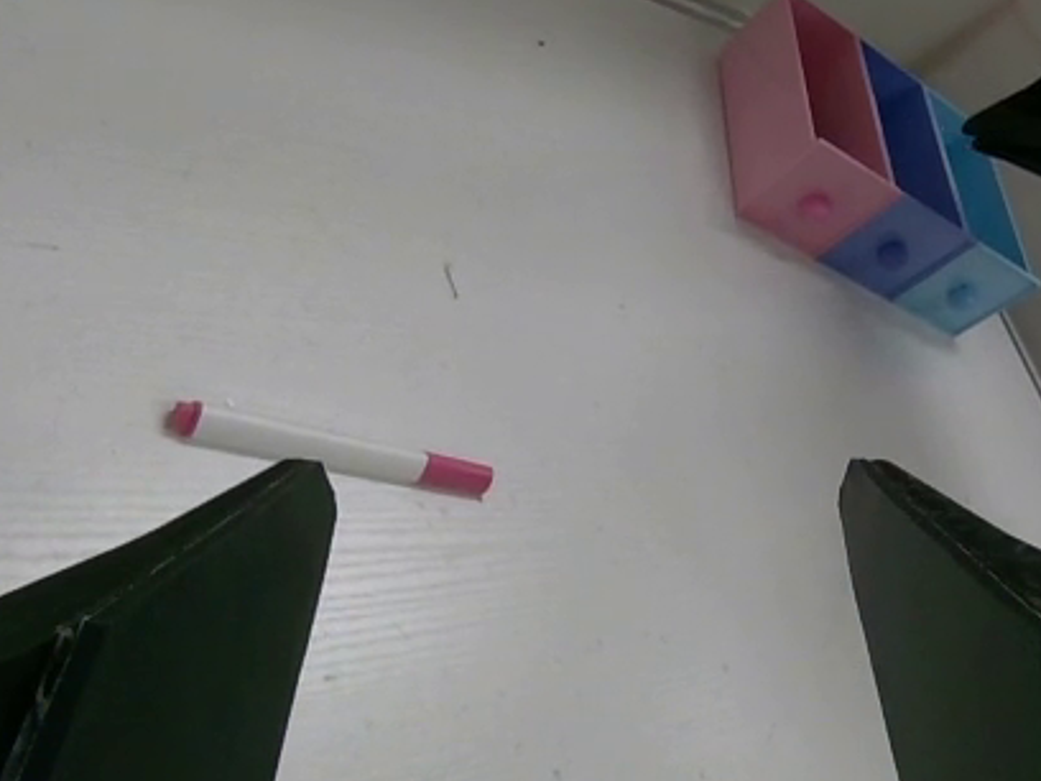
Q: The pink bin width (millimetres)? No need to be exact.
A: A grasp on the pink bin requires a jaw opening of about 103 millimeters.
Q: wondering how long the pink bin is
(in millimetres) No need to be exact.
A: The span of the pink bin along its longest direction is 174 millimeters.
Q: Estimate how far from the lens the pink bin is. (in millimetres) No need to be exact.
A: The z-distance from the camera to the pink bin is 601 millimeters.
